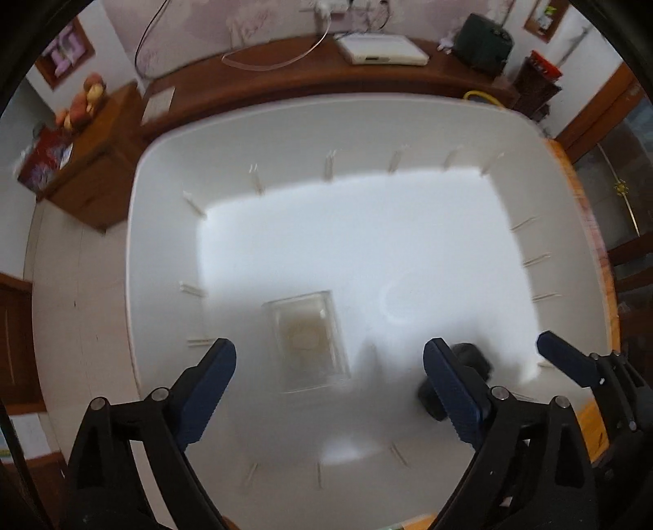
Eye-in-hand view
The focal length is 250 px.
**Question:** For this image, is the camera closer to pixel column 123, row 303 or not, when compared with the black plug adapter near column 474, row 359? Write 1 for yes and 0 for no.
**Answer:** 0

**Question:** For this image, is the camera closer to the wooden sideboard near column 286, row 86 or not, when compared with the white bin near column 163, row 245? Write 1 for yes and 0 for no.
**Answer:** 0

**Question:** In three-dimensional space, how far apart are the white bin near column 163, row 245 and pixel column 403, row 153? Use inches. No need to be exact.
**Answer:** 8

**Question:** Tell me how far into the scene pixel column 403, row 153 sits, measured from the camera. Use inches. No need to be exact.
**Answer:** 8

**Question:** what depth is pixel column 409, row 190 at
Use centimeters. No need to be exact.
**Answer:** 21

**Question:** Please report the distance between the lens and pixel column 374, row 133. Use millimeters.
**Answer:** 163

